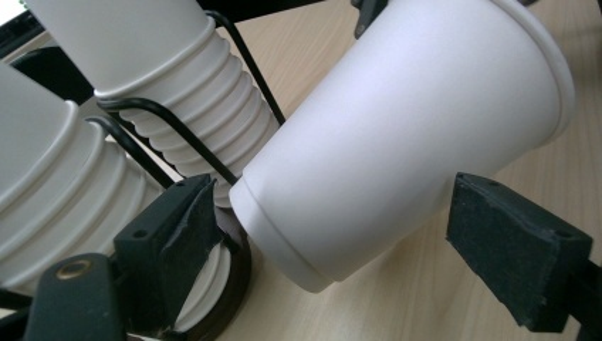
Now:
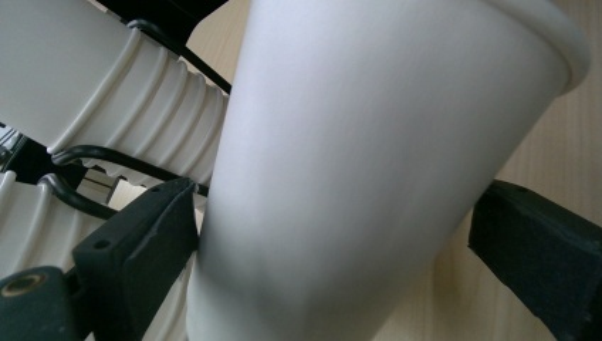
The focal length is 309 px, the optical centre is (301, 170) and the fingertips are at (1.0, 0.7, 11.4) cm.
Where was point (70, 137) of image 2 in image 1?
[132, 89]
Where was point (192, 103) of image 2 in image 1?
[240, 93]
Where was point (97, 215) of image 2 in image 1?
[141, 162]
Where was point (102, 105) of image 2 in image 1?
[173, 70]
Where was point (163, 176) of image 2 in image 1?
[199, 148]
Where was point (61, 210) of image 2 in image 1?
[110, 151]
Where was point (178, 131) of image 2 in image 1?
[224, 112]
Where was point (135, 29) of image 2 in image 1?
[210, 17]
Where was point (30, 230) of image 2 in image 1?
[85, 166]
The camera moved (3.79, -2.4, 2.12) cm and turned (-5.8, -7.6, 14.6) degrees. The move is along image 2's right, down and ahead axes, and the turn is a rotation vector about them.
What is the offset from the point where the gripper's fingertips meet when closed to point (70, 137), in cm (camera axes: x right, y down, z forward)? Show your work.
Same point in image 1: (132, 89)
Lens distortion: small
With the camera's turn undone = (132, 89) rotated by (5.8, 7.6, -14.6) degrees = (160, 100)
Disparity in x = 160 - 70 = 90 px
Pixels from centre = 160 - 301 = -141 px
Depth = (focal length · move right - pixels from centre · move ahead) / disparity = (309 · 3.79 - (-141) · 2.12) / 90 = (1171.11 - (-298.92)) / 90 = 1470.03 / 90 = 16.3 cm
Right of the camera = (x - centre x) · depth / focal length = (70 - 301) · 16.3 / 309 = -12.2 cm
Down from the camera = (y - centre y) · depth / focal length = (137 - 170) · 16.3 / 309 = -1.7 cm
From the fingertips = (right, down, depth) - fingertips = (-12.2, -1.7, 16.3) - (1.0, 0.7, 11.4) = (-13.2, -2.4, 4.9) cm
Between the fingers? no
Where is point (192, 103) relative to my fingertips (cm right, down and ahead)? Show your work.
Same point in image 1: (240, 93)
Lens distortion: small
With the camera's turn undone = (240, 93) rotated by (5.8, 7.6, -14.6) degrees = (259, 74)
Disparity in x = 259 - 192 = 67 px
Pixels from centre = 259 - 301 = -42 px
Depth = (focal length · move right - pixels from centre · move ahead) / disparity = (309 · 3.79 - (-42) · 2.12) / 67 = (1171.11 - (-89.04)) / 67 = 1260.15 / 67 = 18.8 cm
Right of the camera = (x - centre x) · depth / focal length = (192 - 301) · 18.8 / 309 = -6.6 cm
Down from the camera = (y - centre y) · depth / focal length = (103 - 170) · 18.8 / 309 = -4.1 cm
From the fingertips = (right, down, depth) - fingertips = (-6.6, -4.1, 18.8) - (1.0, 0.7, 11.4) = (-7.6, -4.8, 7.4) cm
Between the fingers? no
